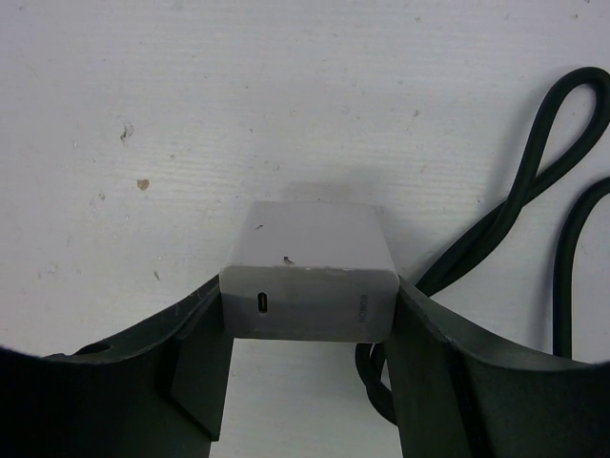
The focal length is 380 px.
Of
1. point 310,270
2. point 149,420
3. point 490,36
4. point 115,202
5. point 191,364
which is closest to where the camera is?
point 149,420

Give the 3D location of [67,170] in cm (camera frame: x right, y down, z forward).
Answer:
(-12.8, -3.4, 19.4)

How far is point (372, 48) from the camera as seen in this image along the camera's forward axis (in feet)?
0.567

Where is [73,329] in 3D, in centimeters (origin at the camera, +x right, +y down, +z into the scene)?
(-13.0, 5.1, 20.2)

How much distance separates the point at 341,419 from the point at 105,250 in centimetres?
15.1

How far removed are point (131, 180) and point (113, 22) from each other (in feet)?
0.258

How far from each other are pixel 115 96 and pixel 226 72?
0.193ft

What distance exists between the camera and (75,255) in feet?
0.649

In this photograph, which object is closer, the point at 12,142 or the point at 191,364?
the point at 191,364

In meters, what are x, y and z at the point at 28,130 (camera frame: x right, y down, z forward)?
(-0.149, -0.055, 0.194)

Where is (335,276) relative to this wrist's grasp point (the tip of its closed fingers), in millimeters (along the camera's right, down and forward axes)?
(8, -6, -36)

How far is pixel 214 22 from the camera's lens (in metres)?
0.179

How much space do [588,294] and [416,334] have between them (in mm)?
123

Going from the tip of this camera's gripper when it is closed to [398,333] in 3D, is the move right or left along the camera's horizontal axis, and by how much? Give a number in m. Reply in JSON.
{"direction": "right", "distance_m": 0.028}

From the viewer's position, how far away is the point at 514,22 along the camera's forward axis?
0.542 ft

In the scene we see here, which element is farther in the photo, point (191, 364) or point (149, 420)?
point (191, 364)

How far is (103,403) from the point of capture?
0.052 meters

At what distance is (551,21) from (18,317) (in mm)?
305

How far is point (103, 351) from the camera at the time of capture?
70mm

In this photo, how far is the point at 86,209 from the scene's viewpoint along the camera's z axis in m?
0.195

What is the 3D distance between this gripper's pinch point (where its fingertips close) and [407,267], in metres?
0.056

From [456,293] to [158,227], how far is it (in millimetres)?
151

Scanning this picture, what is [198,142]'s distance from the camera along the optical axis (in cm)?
18.5

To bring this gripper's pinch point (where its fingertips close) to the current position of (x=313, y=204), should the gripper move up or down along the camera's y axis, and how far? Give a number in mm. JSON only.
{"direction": "up", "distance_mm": 31}

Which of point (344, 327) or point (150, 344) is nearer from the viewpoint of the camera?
point (150, 344)

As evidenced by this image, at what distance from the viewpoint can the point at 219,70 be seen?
0.181m

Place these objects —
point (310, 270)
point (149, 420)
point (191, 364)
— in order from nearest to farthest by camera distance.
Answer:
point (149, 420), point (191, 364), point (310, 270)
